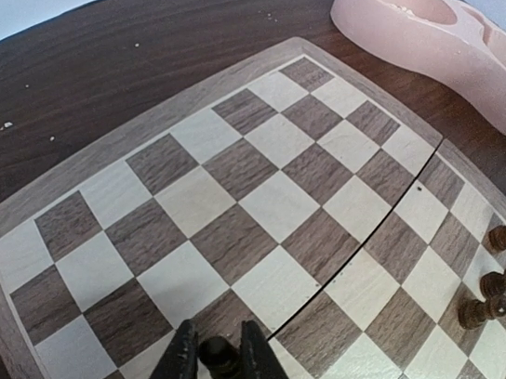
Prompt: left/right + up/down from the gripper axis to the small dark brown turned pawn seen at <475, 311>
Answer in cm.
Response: Right by 12.7 centimeters and down by 2.1 centimeters

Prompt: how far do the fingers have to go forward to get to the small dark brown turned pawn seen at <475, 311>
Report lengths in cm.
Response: About 0.8 centimeters

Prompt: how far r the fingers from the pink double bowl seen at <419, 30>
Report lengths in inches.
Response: About 11.8 inches

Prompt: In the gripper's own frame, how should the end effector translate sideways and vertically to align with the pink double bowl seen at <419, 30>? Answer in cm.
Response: Right by 18.7 centimeters and up by 11.2 centimeters

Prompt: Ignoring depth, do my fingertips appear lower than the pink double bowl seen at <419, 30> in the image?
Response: Yes

